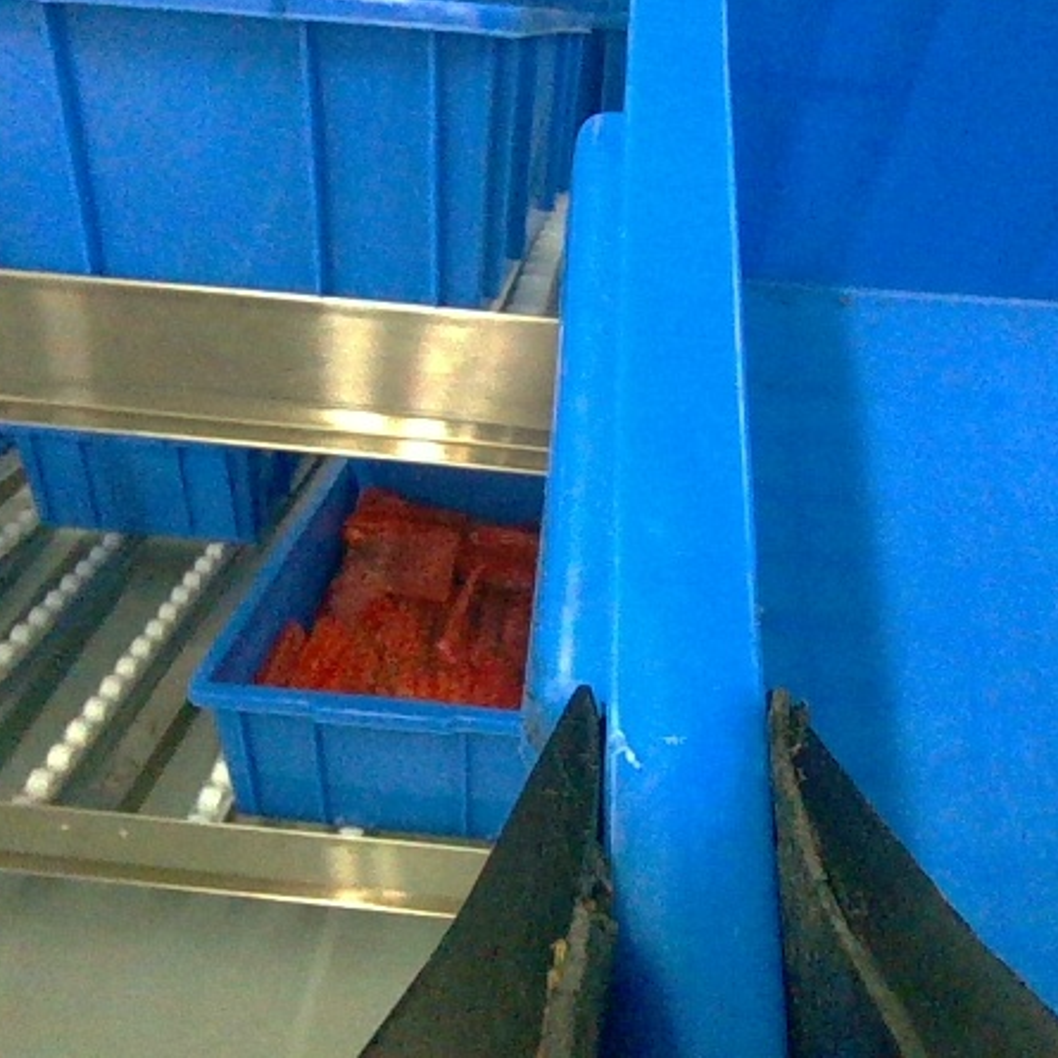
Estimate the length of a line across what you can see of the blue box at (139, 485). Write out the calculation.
Physical size ≈ 30.9 cm
Edges: (30, 475), (280, 499)
Size in pixels = √((280 - 30)² + (499 - 475)²) = 251 px
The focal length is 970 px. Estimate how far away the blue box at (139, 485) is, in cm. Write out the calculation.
Distance from the camera = focal length × physical size / size in pixels = 970 × 30.9 / 251 = 119.4 cm
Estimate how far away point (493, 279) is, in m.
0.575
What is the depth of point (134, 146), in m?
0.513
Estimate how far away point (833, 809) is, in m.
0.077
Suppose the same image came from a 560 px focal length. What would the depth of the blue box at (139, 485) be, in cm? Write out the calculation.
Distance from the camera = focal length × physical size / size in pixels = 560 × 30.9 / 251 = 68.9 cm
